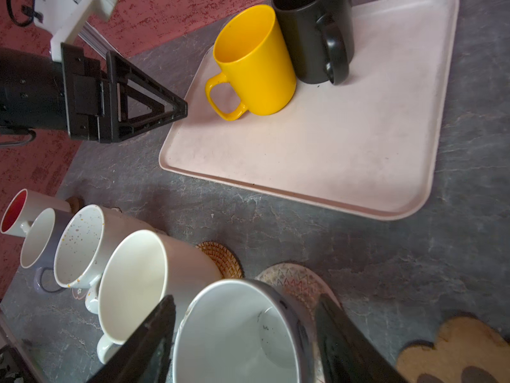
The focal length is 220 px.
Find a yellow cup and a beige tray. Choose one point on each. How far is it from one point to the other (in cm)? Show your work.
Yellow cup: pixel (268, 84), depth: about 26.2 cm
Beige tray: pixel (342, 152), depth: about 24.2 cm
Gap across the image: about 11.4 cm
Depth gap = 26.2 - 24.2 = 2.0 cm
Total distance = sqrt(gap across the image^2 + depth gap^2) = sqrt(11.4^2 + 2.0^2) = 11.6 cm
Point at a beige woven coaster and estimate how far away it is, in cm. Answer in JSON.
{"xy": [227, 264], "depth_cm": 25.8}
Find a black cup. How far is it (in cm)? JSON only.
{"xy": [314, 23], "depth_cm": 22.3}
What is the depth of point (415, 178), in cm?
19.9
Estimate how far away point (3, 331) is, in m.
0.454
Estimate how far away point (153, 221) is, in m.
0.355
